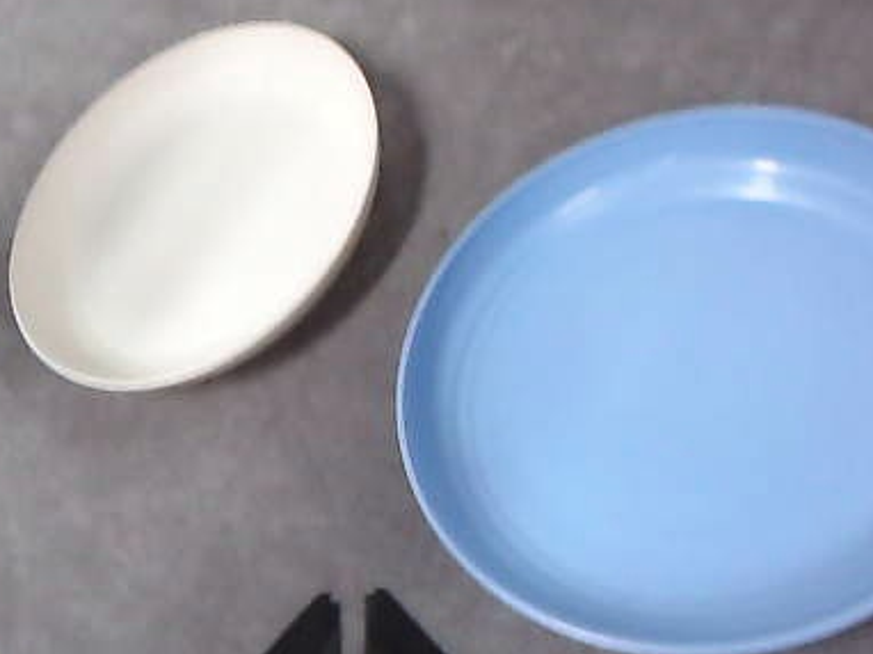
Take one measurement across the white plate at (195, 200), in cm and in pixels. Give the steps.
True size ~ 19.7 cm
Opposite edges: (45, 362), (351, 56)
Size in the image = sqrt((351 - 45)**2 + (362 - 56)**2) = 433 px
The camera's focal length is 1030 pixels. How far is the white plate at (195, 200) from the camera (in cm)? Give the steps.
Depth = focal length * true size / size in the image = 1030 * 19.7 / 433 = 46.9 cm
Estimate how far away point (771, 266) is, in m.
0.359
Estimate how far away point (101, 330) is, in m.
0.488
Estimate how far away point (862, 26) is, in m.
0.392
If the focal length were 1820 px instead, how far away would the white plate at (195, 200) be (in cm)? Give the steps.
Depth = focal length * true size / size in the image = 1820 * 19.7 / 433 = 82.8 cm
